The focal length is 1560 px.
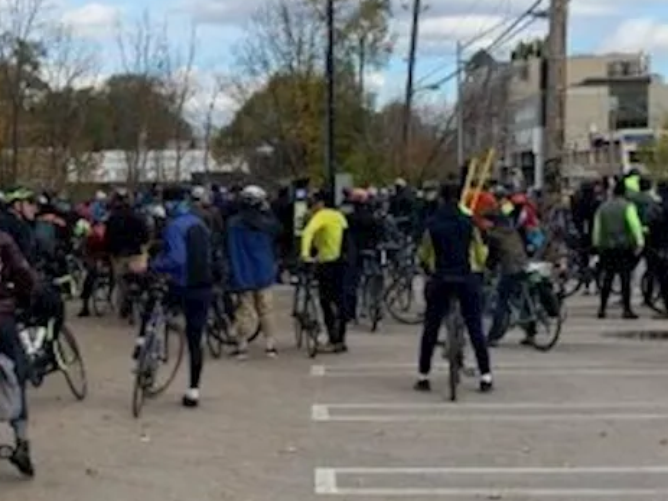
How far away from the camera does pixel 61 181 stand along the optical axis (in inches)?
2345

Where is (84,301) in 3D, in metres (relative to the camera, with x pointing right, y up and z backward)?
(-3.58, -0.72, -22.12)

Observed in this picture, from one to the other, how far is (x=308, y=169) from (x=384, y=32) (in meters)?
5.22

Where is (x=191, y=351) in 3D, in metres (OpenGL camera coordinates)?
(-1.14, -0.81, -12.38)

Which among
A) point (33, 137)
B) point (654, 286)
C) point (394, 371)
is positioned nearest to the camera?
point (394, 371)

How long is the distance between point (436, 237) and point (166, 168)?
183 feet

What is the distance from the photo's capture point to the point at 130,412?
475 inches

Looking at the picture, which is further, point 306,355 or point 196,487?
point 306,355

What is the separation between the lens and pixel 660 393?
13147mm

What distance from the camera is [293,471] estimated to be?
31.3ft

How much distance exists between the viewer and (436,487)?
9085 mm

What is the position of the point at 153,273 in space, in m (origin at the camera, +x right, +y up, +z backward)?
(-1.46, -0.19, -12.60)

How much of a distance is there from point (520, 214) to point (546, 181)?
745cm

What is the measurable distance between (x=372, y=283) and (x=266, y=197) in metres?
4.39

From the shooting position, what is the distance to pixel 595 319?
20.4 metres

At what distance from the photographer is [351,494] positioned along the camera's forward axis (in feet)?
29.0

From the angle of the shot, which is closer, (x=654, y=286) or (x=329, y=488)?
(x=329, y=488)

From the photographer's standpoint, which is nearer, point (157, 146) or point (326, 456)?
point (326, 456)

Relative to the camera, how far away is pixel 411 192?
2784cm

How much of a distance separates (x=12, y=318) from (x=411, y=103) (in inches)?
2110

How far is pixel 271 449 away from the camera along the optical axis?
10375mm

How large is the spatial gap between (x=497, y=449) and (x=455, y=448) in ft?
0.90

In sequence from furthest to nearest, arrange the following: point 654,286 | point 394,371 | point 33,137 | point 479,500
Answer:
point 33,137 > point 654,286 > point 394,371 > point 479,500
